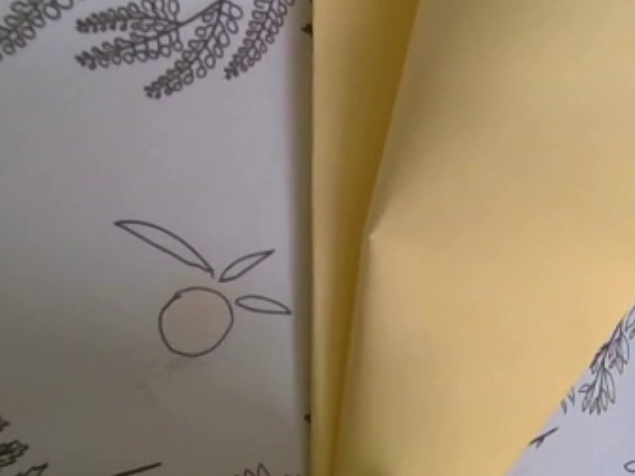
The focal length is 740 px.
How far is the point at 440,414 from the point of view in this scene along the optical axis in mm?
96

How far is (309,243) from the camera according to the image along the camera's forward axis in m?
0.091

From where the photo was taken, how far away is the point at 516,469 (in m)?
0.108

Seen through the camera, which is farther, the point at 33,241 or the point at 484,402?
the point at 484,402

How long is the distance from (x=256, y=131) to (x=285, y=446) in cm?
3.8

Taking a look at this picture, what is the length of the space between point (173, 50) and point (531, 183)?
0.143 feet

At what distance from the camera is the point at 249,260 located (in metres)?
0.087

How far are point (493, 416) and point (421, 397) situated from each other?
1.3 centimetres

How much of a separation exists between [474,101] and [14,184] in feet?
0.163

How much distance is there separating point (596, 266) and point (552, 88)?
2.5cm

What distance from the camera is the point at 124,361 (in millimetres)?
80

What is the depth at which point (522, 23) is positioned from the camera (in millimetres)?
80

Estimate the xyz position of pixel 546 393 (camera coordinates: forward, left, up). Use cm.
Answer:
(10.1, -3.2, -2.2)

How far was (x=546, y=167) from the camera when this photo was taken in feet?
0.284

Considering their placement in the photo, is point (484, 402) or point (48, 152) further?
point (484, 402)

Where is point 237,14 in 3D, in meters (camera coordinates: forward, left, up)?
(0.086, 0.009, 0.025)

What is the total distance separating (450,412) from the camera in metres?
0.097

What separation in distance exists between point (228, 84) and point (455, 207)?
0.030 meters

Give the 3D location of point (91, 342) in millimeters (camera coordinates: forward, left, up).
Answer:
(78, 23, -11)

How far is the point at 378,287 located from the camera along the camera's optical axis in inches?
3.53
